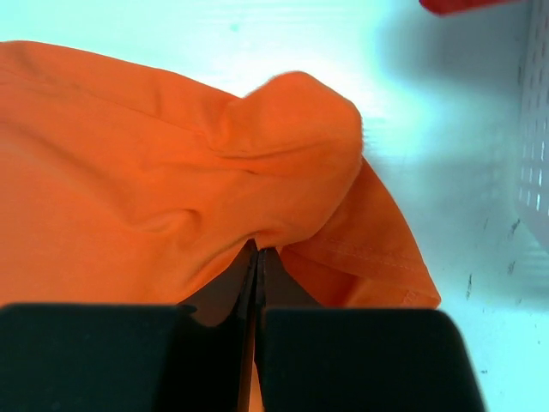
**Report the depth value at the surface at (x=196, y=187). No need to be exact.**
19 centimetres.

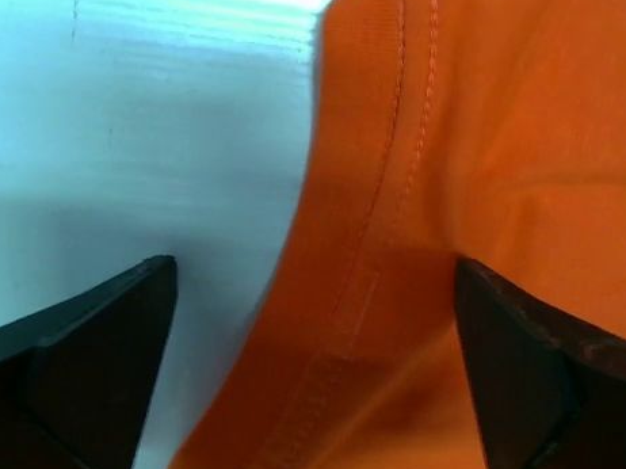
**Report the depth value at the surface at (x=235, y=121). No need to be exact.**
14 centimetres.

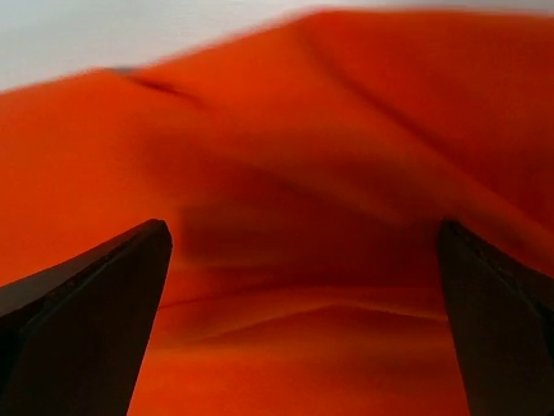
**Report the depth value at the surface at (x=141, y=152). No need to be exact.**
16 centimetres.

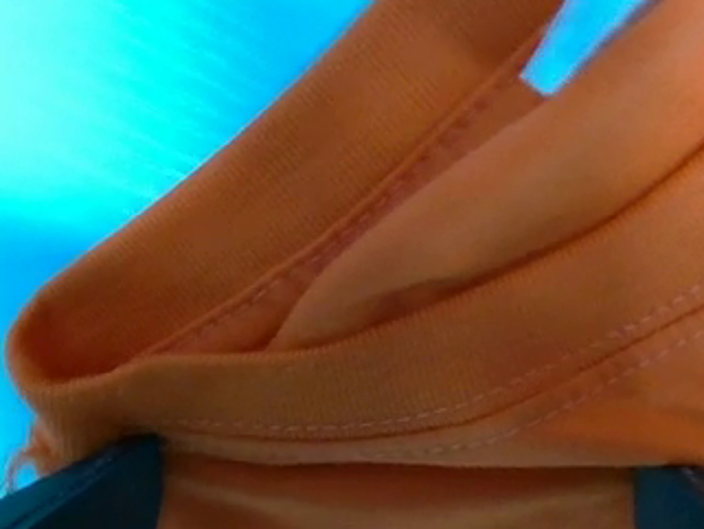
**Report the depth value at the surface at (x=619, y=319). No need to be exact.**
12 centimetres.

